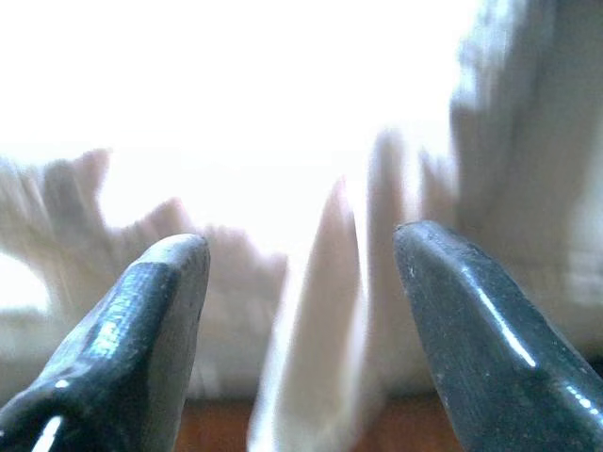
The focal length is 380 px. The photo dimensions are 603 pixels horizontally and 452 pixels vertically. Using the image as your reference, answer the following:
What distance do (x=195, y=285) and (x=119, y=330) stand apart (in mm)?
27

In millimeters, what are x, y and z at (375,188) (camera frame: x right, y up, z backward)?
(40, 18, -197)

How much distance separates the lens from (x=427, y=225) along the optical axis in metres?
0.089

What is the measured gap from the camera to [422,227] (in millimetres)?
89

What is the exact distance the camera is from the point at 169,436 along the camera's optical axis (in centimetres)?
7.0

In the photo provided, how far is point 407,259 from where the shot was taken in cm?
9.2

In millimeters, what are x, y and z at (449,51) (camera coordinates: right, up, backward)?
(89, 101, -218)

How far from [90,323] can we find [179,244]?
29 millimetres

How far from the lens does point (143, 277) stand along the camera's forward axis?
67mm

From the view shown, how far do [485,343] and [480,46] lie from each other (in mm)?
221

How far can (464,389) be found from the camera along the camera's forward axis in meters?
0.068

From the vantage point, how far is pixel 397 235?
0.100m

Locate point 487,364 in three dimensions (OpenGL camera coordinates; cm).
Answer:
(3.1, -2.3, -6.1)

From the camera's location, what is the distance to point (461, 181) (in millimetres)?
211

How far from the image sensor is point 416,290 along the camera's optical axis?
8.7 cm

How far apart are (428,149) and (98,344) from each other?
0.188 metres

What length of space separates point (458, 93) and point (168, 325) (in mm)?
207
